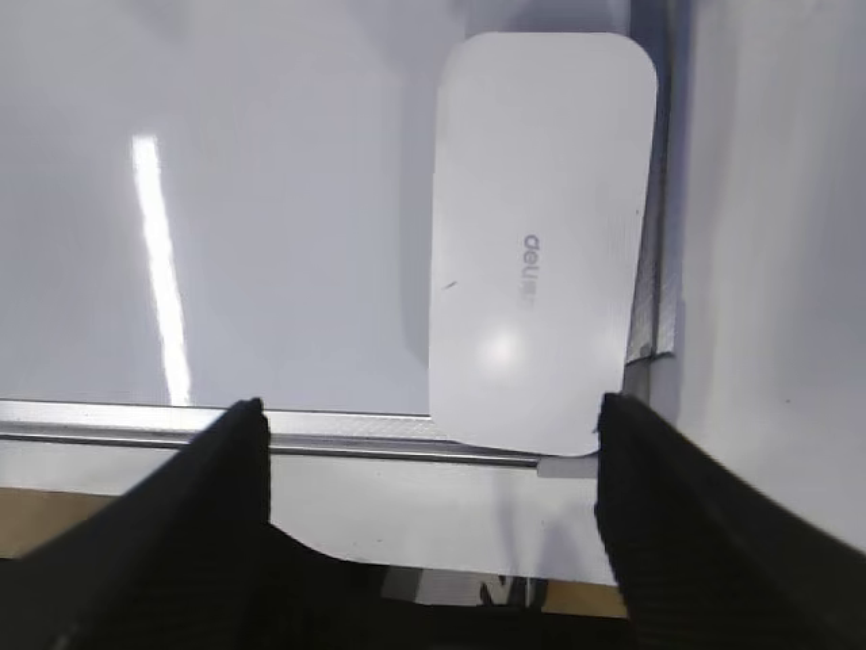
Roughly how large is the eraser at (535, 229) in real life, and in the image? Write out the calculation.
Actual size ≈ 13.4 cm
Edges: (515, 450), (553, 32)
Size in the image = √((553 − 515)² + (450 − 32)²) = 420 px
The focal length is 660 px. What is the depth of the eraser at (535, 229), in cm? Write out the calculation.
Distance = focal length × actual size ÷ size in the image = 660 × 13.4 ÷ 420 = 21.1 cm
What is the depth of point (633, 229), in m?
0.198
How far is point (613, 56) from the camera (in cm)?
19.0
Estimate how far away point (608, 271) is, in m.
0.203
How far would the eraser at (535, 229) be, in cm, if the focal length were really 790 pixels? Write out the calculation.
Distance = focal length × actual size ÷ size in the image = 790 × 13.4 ÷ 420 = 25.2 cm
